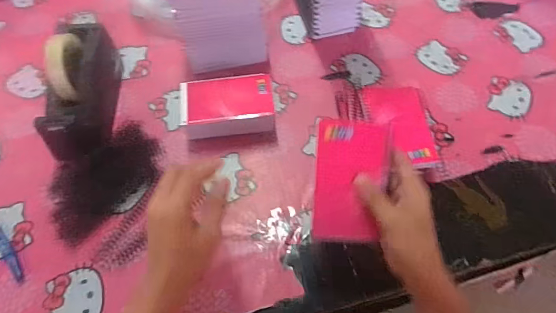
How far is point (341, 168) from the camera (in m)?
0.415
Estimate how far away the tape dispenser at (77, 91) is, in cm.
58.4
